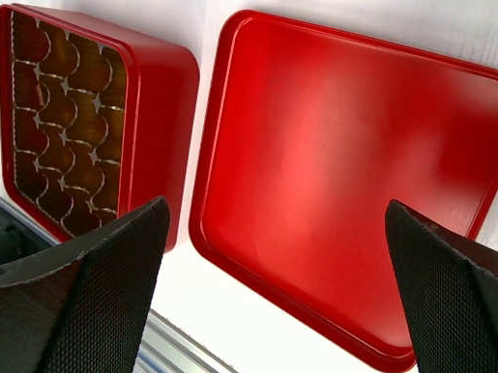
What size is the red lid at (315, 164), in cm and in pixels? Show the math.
Physical size ≈ 18.8 cm
Edge pixels: (207, 115), (474, 236)
Size in the image = √((474 − 207)² + (236 − 115)²) = 293 px
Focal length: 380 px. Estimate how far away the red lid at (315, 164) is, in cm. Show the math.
Depth = focal length × physical size / size in the image = 380 × 18.8 / 293 = 24.4 cm
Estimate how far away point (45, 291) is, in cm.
7.2
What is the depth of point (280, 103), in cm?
24.5
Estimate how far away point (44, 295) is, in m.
0.072
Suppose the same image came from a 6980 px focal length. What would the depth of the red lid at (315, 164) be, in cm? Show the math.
Depth = focal length × physical size / size in the image = 6980 × 18.8 / 293 = 447.9 cm
